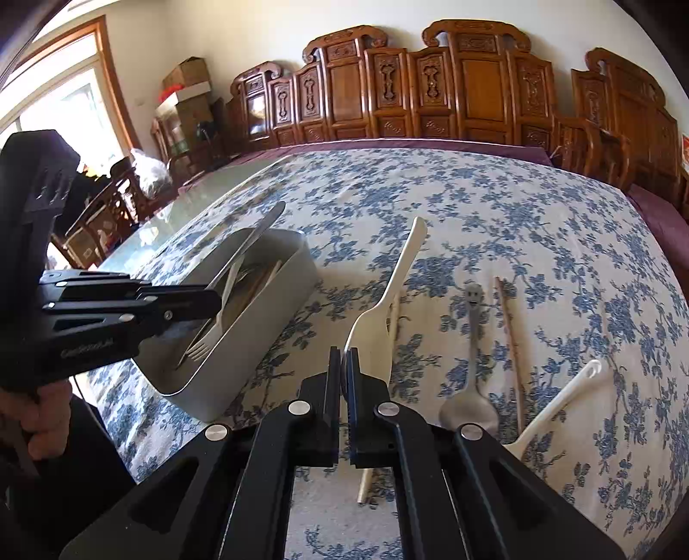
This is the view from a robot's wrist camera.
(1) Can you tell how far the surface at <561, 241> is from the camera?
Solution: 256 millimeters
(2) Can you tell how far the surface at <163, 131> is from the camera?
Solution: 1366 millimeters
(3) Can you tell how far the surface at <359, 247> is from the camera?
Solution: 323 millimeters
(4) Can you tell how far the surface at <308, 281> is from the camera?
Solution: 271 millimeters
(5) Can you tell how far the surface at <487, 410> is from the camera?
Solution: 152 millimeters
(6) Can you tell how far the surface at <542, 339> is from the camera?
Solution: 180 millimeters
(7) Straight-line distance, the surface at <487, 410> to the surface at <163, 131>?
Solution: 2266 millimeters
